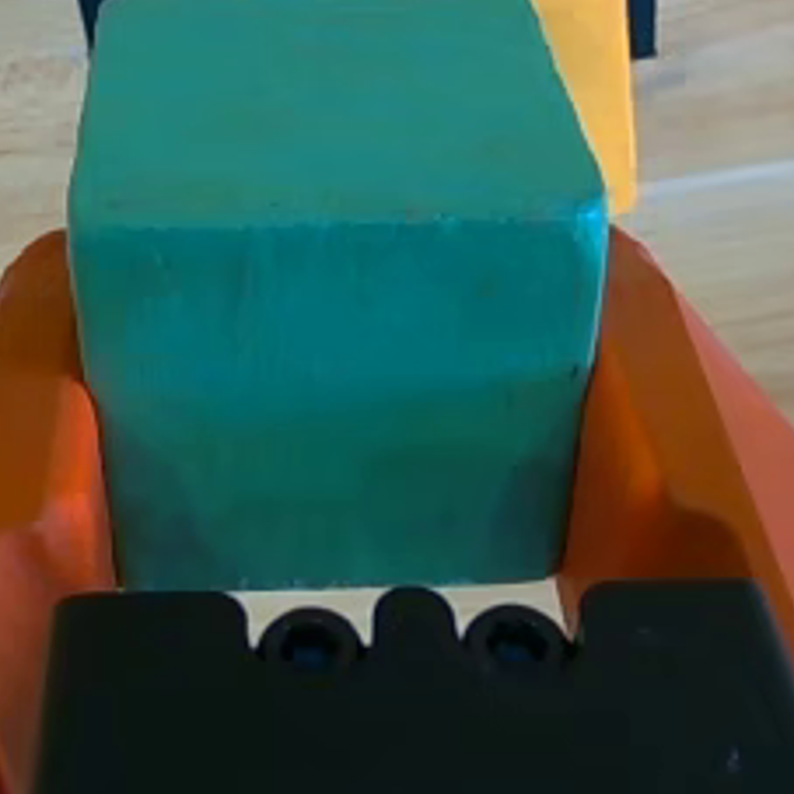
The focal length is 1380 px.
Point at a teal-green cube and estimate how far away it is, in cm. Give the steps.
Position in the image: (344, 222)
Endpoints: (76, 292), (603, 277)
Size in pixels = √((603 − 76)² + (292 − 277)²) = 527 px
True size ≈ 4.1 cm
Distance from the camera = focal length × true size ÷ size in pixels = 1380 × 4.1 ÷ 527 = 10.7 cm
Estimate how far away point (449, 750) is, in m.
0.070
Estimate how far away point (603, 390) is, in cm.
11.1
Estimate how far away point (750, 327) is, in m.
0.288
